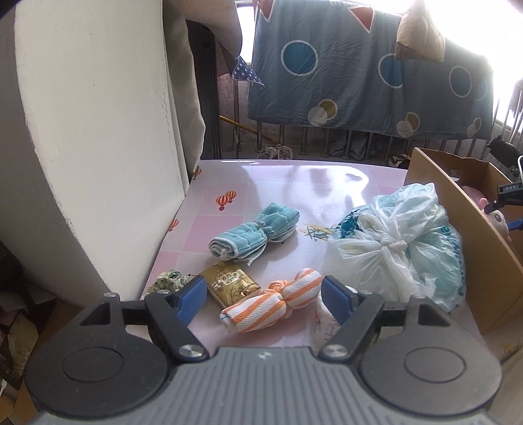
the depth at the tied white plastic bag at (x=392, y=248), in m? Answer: 0.267 m.
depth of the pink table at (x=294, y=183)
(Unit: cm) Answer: 53.1 cm.
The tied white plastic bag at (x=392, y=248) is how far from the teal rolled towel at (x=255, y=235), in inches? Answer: 7.6 in.
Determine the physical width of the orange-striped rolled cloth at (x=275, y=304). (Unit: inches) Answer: 1.6 in.
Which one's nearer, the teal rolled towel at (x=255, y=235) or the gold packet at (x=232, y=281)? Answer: The gold packet.
